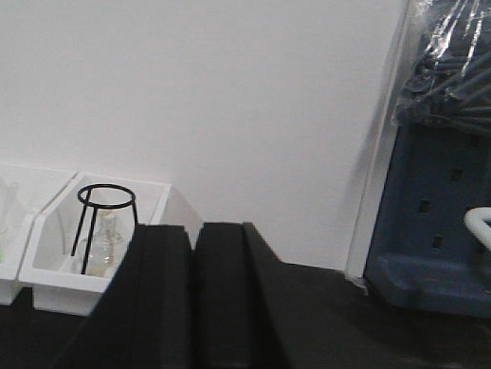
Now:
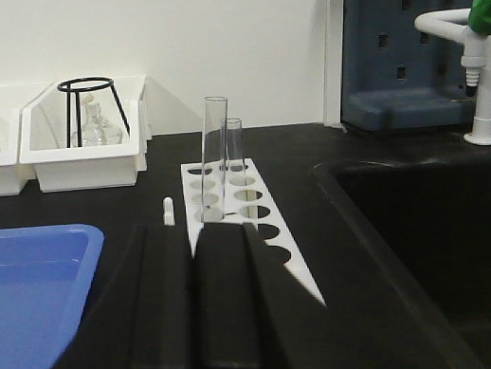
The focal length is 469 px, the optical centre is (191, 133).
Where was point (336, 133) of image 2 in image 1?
[357, 294]
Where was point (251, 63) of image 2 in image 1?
[281, 195]
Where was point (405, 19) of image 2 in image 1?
[452, 190]
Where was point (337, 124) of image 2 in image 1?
[359, 281]
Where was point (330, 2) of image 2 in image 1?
[375, 155]
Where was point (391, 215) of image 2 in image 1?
out of view
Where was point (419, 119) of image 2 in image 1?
[449, 306]
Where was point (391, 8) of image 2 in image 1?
[440, 176]
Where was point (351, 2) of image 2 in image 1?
[398, 161]
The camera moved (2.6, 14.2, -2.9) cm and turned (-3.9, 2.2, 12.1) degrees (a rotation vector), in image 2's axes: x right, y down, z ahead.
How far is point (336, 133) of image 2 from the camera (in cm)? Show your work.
Match in image 1: (357, 294)
Lens distortion: small
Without the rotation = (357, 294) rotated by (3.9, -2.2, -12.1) degrees = (360, 222)
Shift in y = 222 − 133 = 89 px
Pixels from centre = 222 − 133 = 89 px
Depth = (focal length × move down − pixels from centre × move ahead) / shift = (469 × 14.2 − 89 × (-2.9)) / 89 = (6659.8 − (-258.1)) / 89 = 6917.9 / 89 = 77.7 cm
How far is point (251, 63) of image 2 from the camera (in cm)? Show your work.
Match in image 1: (281, 195)
Lens distortion: small
Without the rotation = (281, 195) rotated by (3.9, -2.2, -12.1) degrees = (270, 145)
Shift in y = 145 − 63 = 82 px
Pixels from centre = 145 − 133 = 12 px
Depth = (focal length × move down − pixels from centre × move ahead) / shift = (469 × 14.2 − 12 × (-2.9)) / 82 = (6659.8 − (-34.8)) / 82 = 6694.6 / 82 = 81.6 cm
